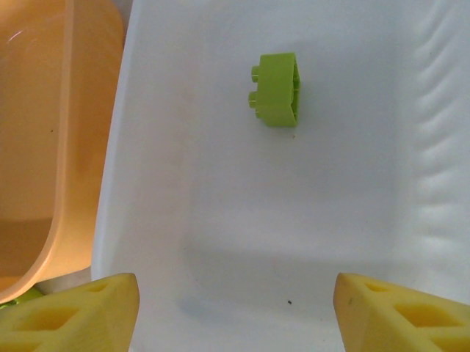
**Measured only along the gripper's pointing direction, how far away from the fingertips is the white tray at [236, 216] (inches)? A rough figure will do.**
Approx. 3 inches

